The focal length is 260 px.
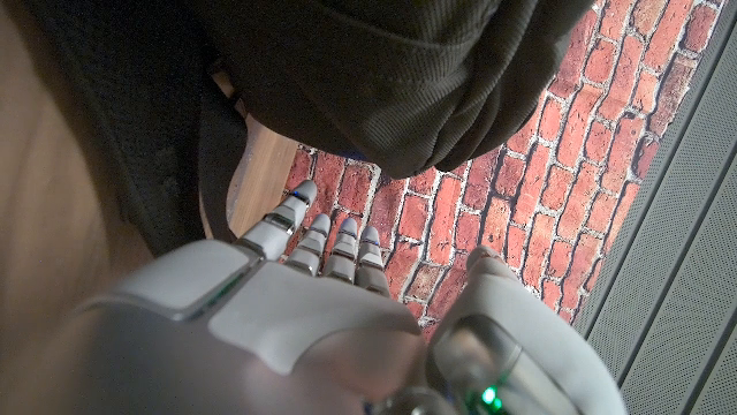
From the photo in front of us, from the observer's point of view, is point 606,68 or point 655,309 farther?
point 655,309

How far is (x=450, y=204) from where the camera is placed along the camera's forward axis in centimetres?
57.7

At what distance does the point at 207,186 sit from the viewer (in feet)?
0.515

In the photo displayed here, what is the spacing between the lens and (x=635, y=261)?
122.1 cm

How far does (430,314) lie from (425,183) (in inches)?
11.73

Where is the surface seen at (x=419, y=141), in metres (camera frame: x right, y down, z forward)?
(0.023, -0.034, 0.126)

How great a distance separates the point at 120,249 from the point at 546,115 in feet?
2.450

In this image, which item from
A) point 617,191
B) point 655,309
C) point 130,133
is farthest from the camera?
point 655,309

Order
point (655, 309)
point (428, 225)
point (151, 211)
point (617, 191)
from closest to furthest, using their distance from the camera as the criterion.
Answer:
point (151, 211) < point (428, 225) < point (617, 191) < point (655, 309)

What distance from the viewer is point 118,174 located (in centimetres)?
11.1

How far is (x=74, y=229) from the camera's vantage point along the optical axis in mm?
112

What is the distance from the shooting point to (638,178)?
638mm

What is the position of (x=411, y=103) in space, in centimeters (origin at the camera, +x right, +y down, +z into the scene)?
(1.5, -4.0, 9.7)

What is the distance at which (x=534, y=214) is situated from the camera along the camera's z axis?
2.046 ft

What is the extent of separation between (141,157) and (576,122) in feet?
2.589

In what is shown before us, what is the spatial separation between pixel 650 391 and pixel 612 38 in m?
1.279

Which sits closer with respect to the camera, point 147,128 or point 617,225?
point 147,128

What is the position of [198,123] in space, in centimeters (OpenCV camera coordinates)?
(-9.3, -4.6, 13.6)

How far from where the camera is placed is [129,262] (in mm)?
152

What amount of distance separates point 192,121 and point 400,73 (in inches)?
4.58

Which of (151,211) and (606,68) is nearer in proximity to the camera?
(151,211)

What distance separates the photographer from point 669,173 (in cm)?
120.1

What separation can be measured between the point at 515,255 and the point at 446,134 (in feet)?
1.933
